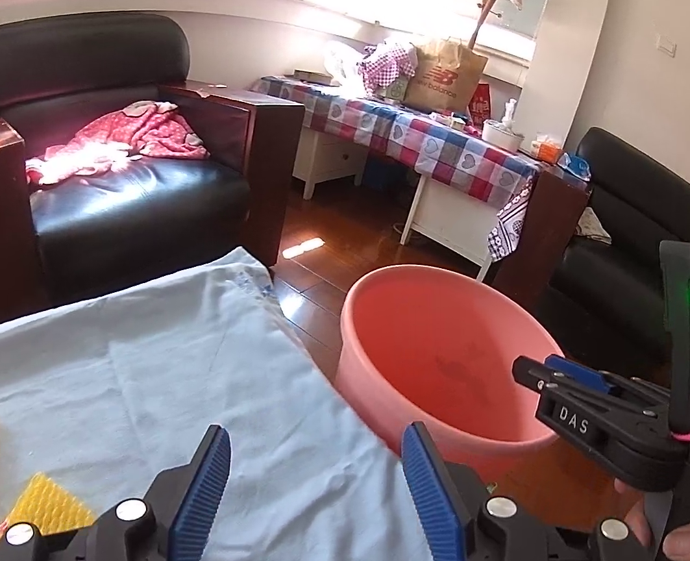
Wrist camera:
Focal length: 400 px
The black armchair at (108, 165) or the light blue cloth at (128, 386), which one's closer?
The light blue cloth

How far away from the viewer does the checked cloth at (420, 139) sit?
Approx. 141.4 cm

Tell me if pixel (35, 340) is farther away than pixel (363, 290). Return a boolean.
False

How much is the distance from pixel (363, 290) to the light blue cloth at (128, 386)?
Approx. 21.2 cm

